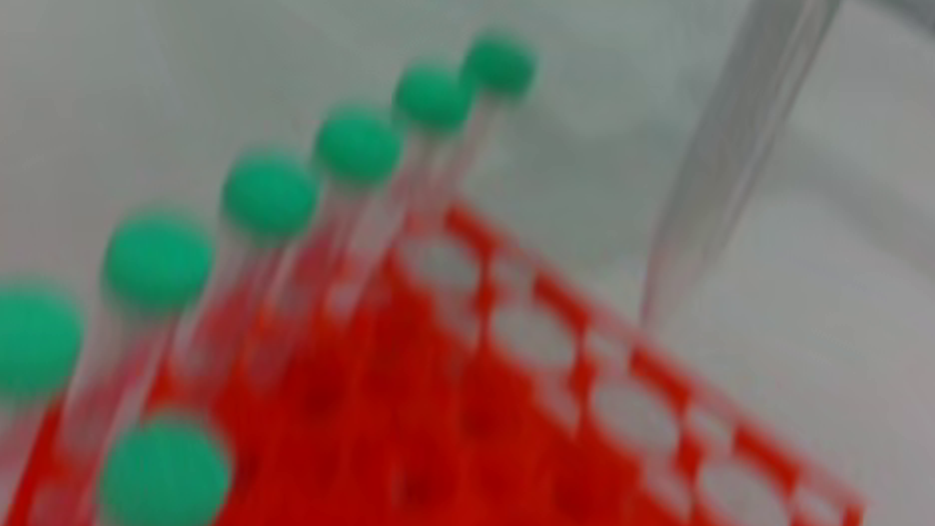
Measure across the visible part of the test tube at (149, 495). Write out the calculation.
Physical span ≈ 1.8 cm
Endpoints: (96, 483), (221, 511)
Span in pixels = √((221 - 96)² + (511 - 483)²) = 128 px
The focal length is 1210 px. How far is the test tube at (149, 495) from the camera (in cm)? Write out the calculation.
Depth = focal length · physical span / span in pixels = 1210 · 1.8 / 128 = 17.0 cm
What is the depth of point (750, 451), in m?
0.329
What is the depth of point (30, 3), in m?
0.430
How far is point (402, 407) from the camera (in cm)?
30.1
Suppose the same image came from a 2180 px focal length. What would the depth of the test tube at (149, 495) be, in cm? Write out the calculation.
Depth = focal length · physical span / span in pixels = 2180 · 1.8 / 128 = 30.7 cm
